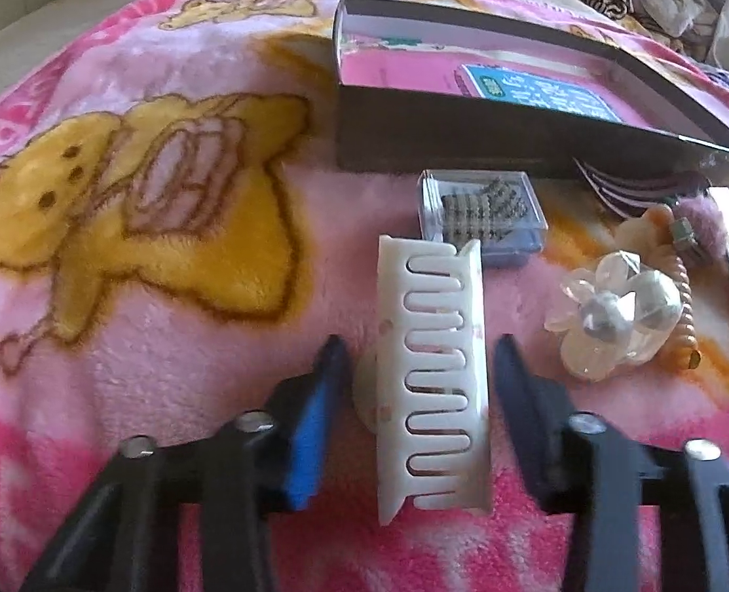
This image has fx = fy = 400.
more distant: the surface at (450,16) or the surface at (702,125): The surface at (450,16).
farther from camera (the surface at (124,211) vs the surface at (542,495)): The surface at (124,211).
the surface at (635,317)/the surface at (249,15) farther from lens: The surface at (249,15).
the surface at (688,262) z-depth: 0.147m.
